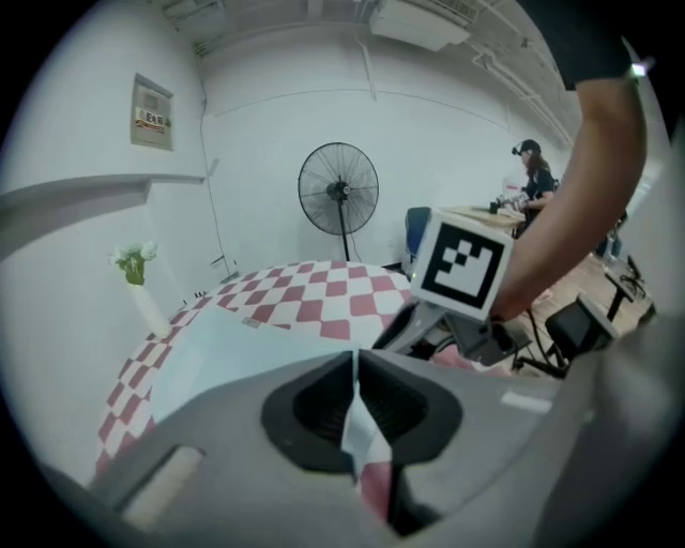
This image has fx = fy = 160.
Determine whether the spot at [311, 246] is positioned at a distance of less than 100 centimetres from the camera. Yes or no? no
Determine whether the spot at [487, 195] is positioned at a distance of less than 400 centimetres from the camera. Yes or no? yes
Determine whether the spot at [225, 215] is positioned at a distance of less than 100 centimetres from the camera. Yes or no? no
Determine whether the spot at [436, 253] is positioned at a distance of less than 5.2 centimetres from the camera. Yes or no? no
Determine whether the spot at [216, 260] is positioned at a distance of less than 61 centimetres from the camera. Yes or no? no
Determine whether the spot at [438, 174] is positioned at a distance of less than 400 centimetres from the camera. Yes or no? yes
